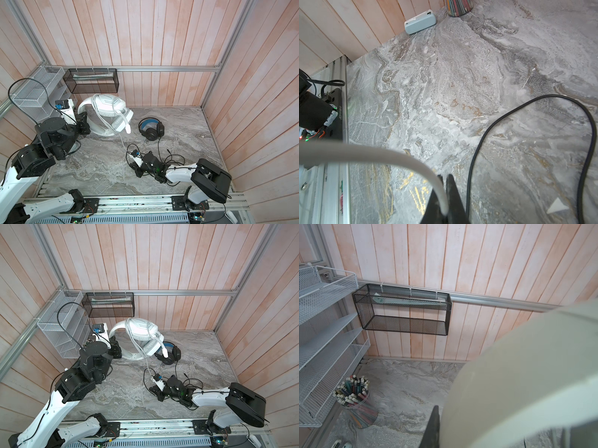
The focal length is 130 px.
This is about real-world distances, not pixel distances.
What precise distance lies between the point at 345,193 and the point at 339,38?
0.510 meters

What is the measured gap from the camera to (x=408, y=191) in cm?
16.8

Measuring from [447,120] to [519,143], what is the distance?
0.350ft

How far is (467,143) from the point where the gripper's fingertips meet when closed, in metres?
0.092

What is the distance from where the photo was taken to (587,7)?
0.871ft

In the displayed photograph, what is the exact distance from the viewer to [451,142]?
0.616ft

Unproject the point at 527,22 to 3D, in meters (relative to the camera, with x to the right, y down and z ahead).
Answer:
(0.179, -0.192, 0.291)

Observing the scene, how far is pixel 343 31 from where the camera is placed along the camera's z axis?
435 millimetres

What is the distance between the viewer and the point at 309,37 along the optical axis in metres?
0.398

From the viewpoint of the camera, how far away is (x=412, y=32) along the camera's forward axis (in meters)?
0.409

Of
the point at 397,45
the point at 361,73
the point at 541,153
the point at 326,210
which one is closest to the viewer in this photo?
the point at 541,153

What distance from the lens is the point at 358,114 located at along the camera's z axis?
0.272 meters

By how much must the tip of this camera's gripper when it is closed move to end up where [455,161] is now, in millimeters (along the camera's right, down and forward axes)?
(14, 15, 77)

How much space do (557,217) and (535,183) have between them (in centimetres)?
2.8

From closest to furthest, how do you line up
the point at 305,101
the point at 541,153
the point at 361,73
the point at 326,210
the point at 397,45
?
the point at 541,153, the point at 326,210, the point at 305,101, the point at 361,73, the point at 397,45

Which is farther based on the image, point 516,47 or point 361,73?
point 361,73

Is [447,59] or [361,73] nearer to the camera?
[447,59]

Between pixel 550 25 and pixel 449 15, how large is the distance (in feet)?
0.919

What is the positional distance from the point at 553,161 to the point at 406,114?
0.224m

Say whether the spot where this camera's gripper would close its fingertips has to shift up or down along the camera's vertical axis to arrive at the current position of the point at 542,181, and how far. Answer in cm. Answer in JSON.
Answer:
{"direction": "down", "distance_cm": 2.2}

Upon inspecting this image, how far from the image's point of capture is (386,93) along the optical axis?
28.4cm

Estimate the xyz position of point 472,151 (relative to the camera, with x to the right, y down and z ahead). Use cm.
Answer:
(3.2, 5.0, 17.5)

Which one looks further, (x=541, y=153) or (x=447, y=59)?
(x=447, y=59)

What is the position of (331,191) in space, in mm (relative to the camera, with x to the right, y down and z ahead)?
(-187, 119, 195)

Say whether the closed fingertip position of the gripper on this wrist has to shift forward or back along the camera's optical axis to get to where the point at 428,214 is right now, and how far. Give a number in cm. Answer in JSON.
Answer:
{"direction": "back", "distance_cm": 3.6}

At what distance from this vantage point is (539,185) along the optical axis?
14.1 cm

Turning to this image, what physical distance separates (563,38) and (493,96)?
17.3 centimetres
